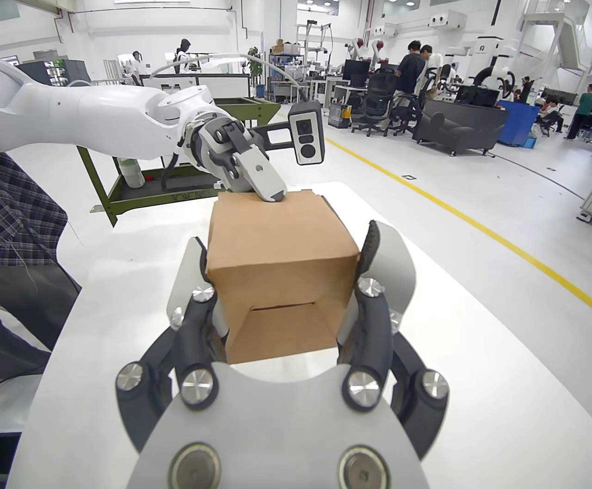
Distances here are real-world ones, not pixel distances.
(1) Please determine how far apart pixel (434, 67) and pixel (473, 269) are. Round it. Tell me briefly.
Solution: Approximately 3.9 m.
(2) Next: pixel (434, 67) or pixel (359, 186), which is closer to the camera? Answer in a sentence.
Solution: It looks like pixel (359, 186) is nearer.
(3) Which one is deeper in the image, pixel (211, 259) or pixel (83, 112)? Answer in a sentence.
Solution: I think pixel (83, 112).
(4) Pixel (473, 269) — depth? Round it. Answer in a sentence.
Solution: The depth is 1.4 m.
(5) Need depth of pixel (121, 237) from the camera. Round it. Tell me briefly.
Solution: 0.5 m or so.
(6) What's the distance from my viewpoint to pixel (472, 268)? Round it. Answer in a sentence.
Solution: It's roughly 1.4 m from the lens.
